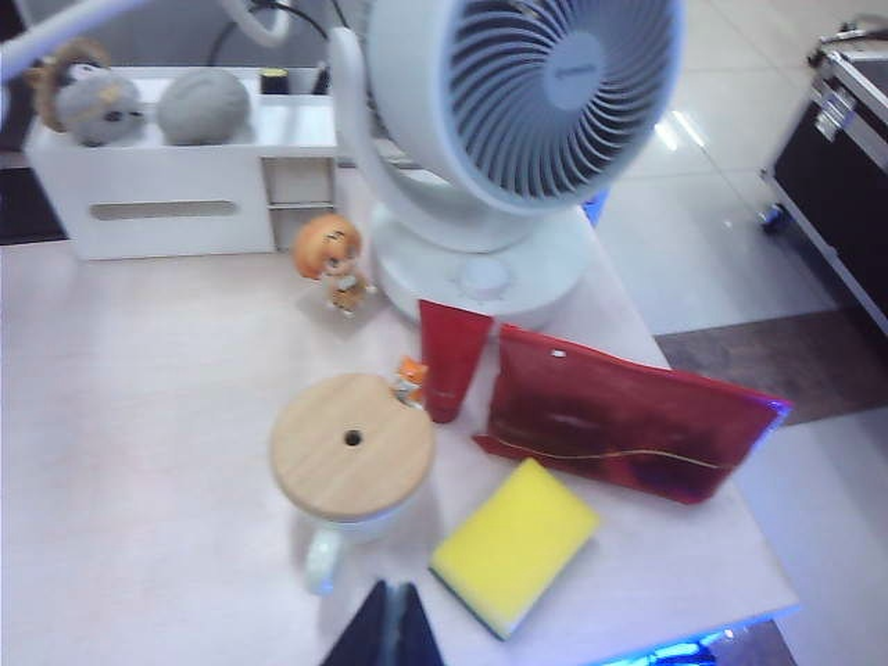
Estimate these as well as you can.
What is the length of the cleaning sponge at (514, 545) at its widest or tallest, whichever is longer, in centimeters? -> ~10.8 centimeters.
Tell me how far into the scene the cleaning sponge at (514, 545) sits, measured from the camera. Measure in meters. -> ~0.422 meters.
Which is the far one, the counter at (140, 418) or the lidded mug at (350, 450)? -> The counter.
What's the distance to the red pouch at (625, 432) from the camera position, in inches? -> ~18.2 inches.
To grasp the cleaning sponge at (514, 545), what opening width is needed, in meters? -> ~0.067 meters.
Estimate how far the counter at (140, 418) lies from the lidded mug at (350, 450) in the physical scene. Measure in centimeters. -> ~19.8 centimeters.
